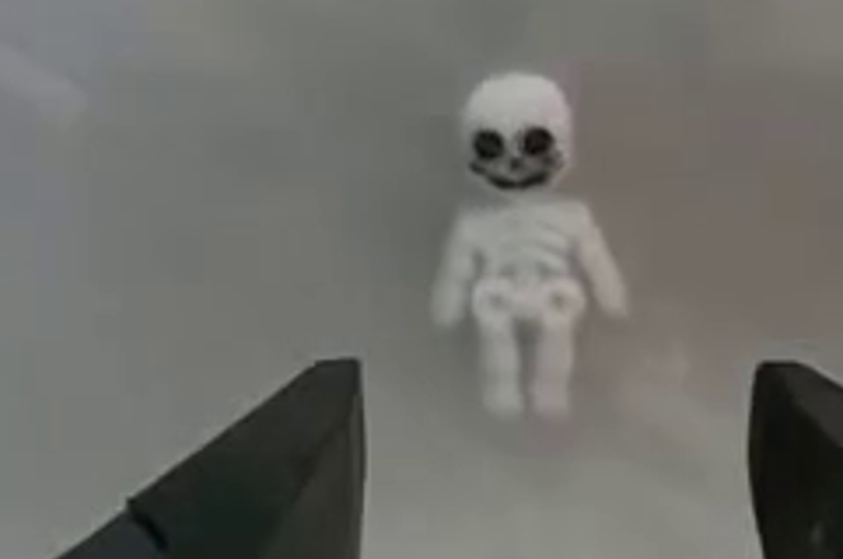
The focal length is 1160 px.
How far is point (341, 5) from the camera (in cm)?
12.0
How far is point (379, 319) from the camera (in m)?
0.129
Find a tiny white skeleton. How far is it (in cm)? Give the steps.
Pixel: (526, 253)
Edge pixels: (531, 75), (531, 407)
Apparent span = 407 - 75 = 332 px
Real span ≈ 3.7 cm
Distance = focal length * real span / apparent span = 1160 * 3.7 / 332 = 12.9 cm
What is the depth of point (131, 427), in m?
0.133
